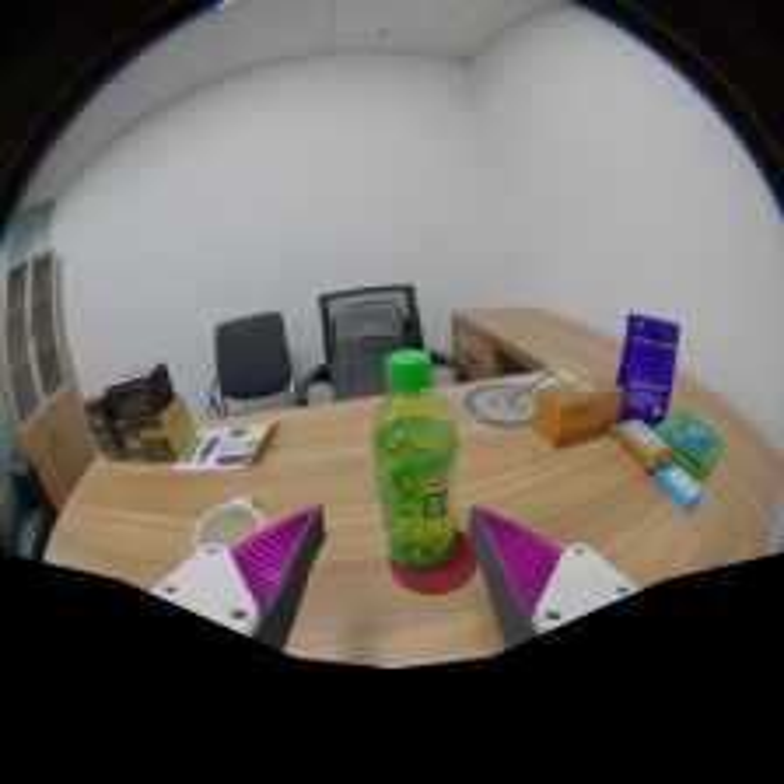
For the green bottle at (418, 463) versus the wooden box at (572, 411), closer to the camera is the green bottle.
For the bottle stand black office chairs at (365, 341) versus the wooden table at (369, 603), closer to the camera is the wooden table.
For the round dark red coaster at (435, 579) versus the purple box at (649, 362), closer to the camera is the round dark red coaster.
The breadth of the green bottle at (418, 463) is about 5.2 cm.
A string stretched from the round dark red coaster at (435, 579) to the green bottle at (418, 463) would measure 14.1 cm.
